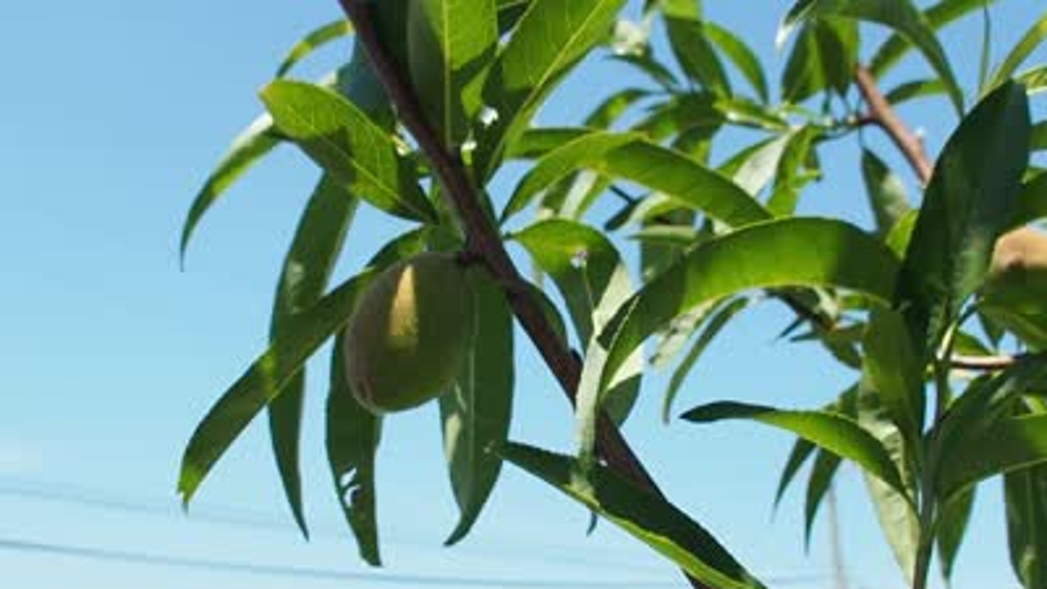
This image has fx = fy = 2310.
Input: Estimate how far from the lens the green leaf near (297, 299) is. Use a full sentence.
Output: From where the picture was taken, the green leaf near (297, 299) is about 69.0 cm away.
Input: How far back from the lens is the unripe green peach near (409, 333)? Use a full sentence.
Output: The camera depth at the unripe green peach near (409, 333) is 60.7 cm.
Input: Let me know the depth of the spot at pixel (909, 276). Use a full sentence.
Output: Along the camera's viewing axis, the spot at pixel (909, 276) is 57.2 cm out.
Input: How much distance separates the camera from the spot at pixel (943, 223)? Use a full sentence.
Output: Measured from the camera, the spot at pixel (943, 223) is 56.9 cm away.
